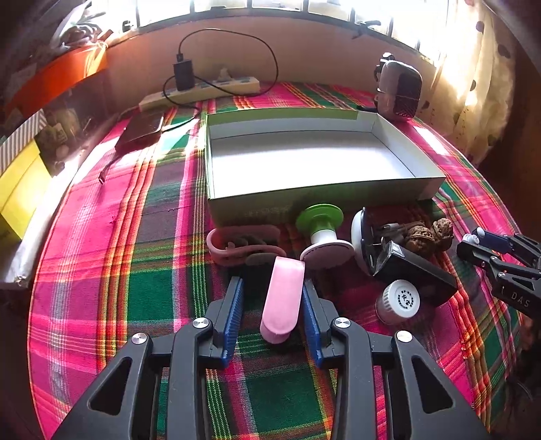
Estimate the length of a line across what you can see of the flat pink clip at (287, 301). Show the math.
Actual size ≈ 1.8 cm
Edges: (266, 297), (300, 305)
Apparent size = √((300 − 266)² + (305 − 297)²) = 35 px
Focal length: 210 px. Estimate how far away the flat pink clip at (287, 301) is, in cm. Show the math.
Depth = focal length × actual size / apparent size = 210 × 1.8 / 35 = 10.8 cm
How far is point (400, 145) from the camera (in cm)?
21.9
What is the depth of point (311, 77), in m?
0.46
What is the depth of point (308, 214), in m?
0.13
